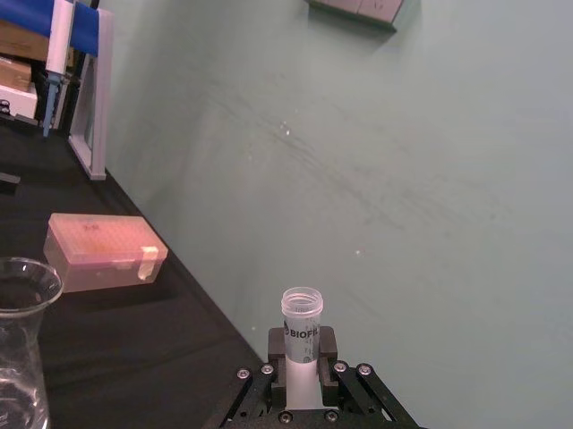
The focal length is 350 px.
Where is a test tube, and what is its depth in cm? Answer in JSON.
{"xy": [297, 344], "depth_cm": 14.5}
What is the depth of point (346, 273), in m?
0.759
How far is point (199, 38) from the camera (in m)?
1.055
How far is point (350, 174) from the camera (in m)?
0.756
